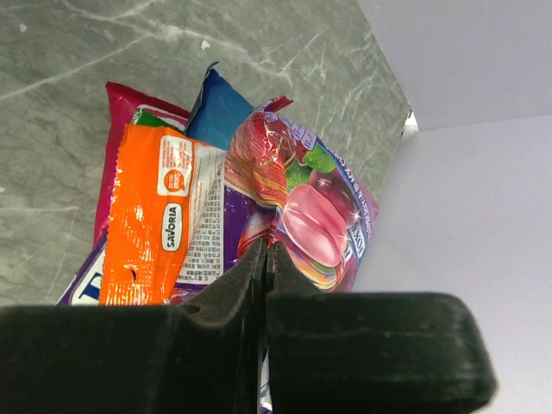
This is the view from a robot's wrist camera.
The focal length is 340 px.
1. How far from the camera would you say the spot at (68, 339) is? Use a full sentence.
The distance from the camera to the spot at (68, 339) is 1.3 in.
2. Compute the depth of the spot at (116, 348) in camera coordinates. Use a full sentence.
Measured from the camera, the spot at (116, 348) is 1.2 in away.
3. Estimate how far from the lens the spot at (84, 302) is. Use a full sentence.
From the lens, the spot at (84, 302) is about 8.4 in away.
